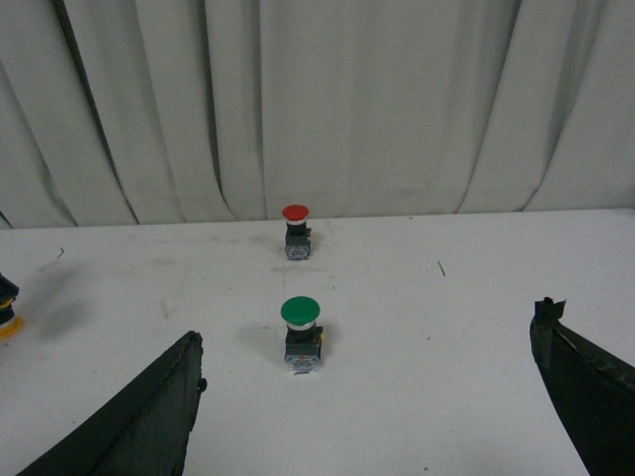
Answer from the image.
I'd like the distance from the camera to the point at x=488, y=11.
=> about 20.5 inches
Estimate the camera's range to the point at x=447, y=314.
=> about 19.3 inches
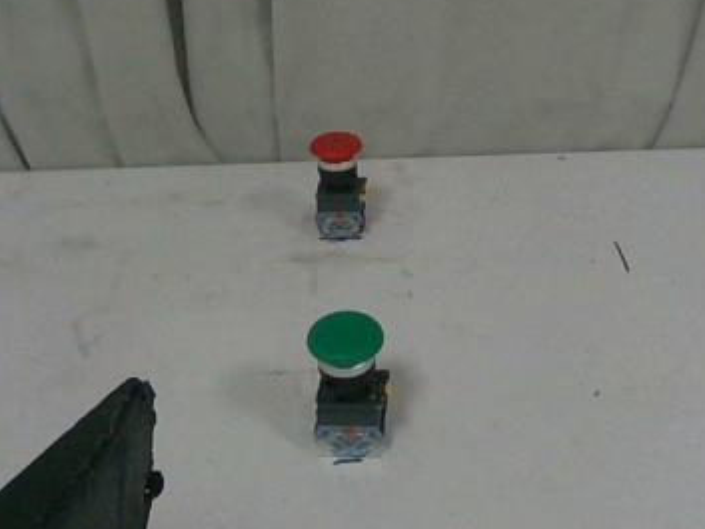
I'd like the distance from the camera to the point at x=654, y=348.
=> about 19.2 inches
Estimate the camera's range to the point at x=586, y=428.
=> about 17.3 inches
